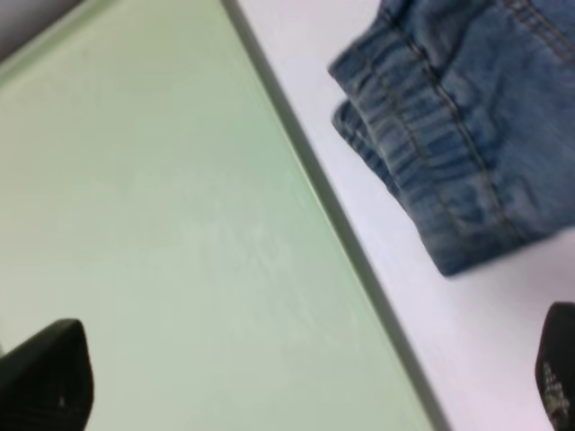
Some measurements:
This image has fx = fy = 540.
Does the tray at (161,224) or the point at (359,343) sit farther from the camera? The farther one is the tray at (161,224).
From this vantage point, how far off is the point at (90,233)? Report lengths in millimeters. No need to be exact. About 374 mm from the camera.
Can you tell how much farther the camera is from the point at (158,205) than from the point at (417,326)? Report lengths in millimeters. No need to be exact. The point at (158,205) is 77 mm farther back.
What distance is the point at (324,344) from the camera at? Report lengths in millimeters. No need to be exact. Approximately 295 mm.
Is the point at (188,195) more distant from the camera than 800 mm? no
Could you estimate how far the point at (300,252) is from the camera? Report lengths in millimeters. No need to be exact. Close to 312 mm.
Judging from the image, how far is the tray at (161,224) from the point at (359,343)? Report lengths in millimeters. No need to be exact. Around 148 mm.
